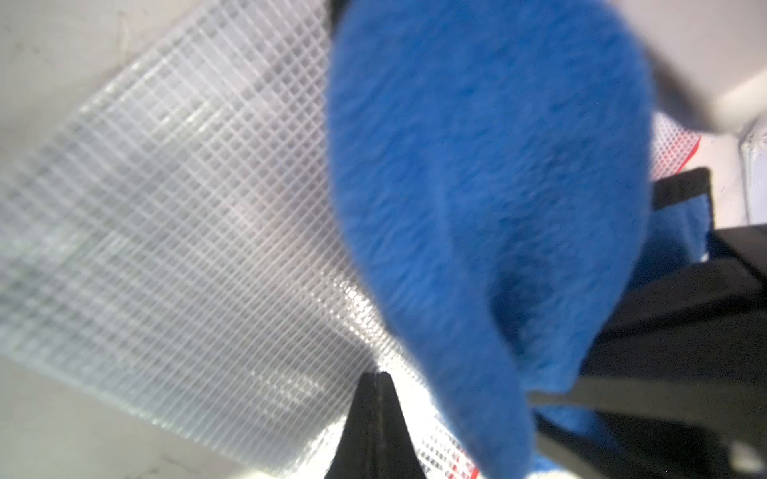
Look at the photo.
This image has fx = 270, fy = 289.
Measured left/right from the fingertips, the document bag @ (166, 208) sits 4.9 centimetres to the left.
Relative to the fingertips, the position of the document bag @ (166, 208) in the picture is higher.
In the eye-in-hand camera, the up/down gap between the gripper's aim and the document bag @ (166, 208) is 6.5 centimetres up.
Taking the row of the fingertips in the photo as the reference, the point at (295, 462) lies below it.
